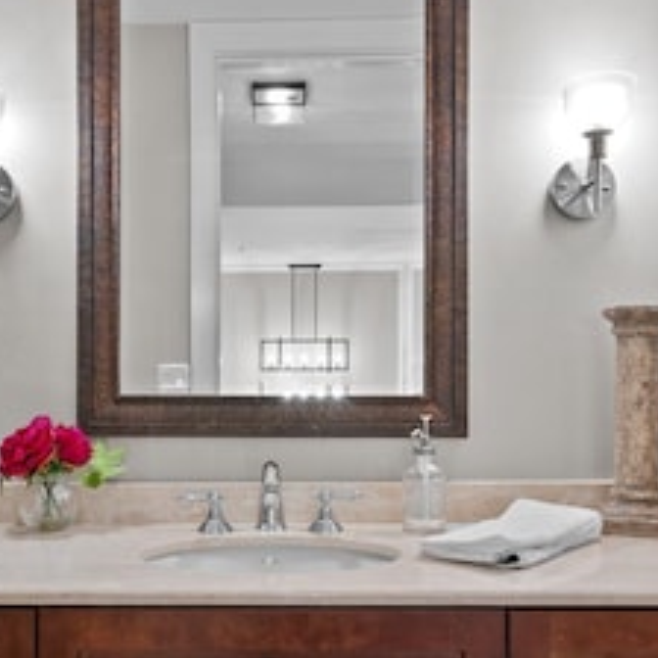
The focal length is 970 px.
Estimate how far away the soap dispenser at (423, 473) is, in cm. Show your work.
Opposite edges: (424, 414), (423, 534)
True size: about 21.1 cm
Size in pixels = sqrt((424 - 423)^2 + (534 - 414)^2) = 120 px
Distance = focal length * true size / size in pixels = 970 * 21.1 / 120 = 170.6 cm
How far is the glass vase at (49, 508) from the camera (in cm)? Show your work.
Opposite edges: (18, 504), (79, 504)
True size: about 10.7 cm
Size in pixels = 79 - 18 = 61 px
Distance = focal length * true size / size in pixels = 970 * 10.7 / 61 = 170.1 cm
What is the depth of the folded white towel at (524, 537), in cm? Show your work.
Opposite edges: (421, 551), (603, 521)
True size: about 27.1 cm
Size in pixels = sqrt((603 - 421)^2 + (551 - 521)^2) = 184 px
Distance = focal length * true size / size in pixels = 970 * 27.1 / 184 = 142.9 cm
